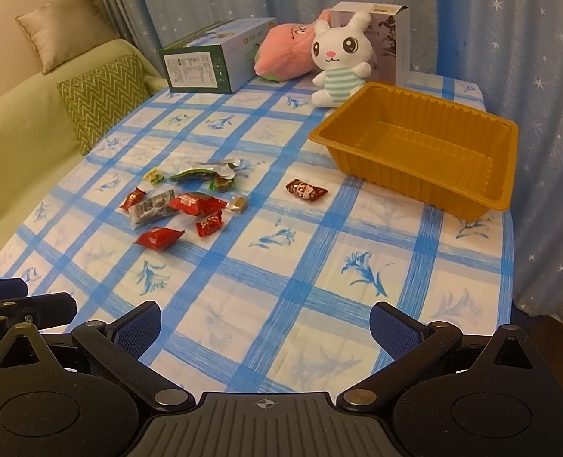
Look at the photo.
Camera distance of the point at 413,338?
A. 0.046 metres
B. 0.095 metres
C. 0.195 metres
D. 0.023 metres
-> B
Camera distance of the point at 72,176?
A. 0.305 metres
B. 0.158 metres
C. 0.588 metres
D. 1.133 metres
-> C
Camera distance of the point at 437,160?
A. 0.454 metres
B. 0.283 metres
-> A
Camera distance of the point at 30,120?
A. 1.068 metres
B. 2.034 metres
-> A
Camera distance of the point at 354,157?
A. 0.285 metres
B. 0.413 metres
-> B
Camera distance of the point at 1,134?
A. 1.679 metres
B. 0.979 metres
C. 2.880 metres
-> B
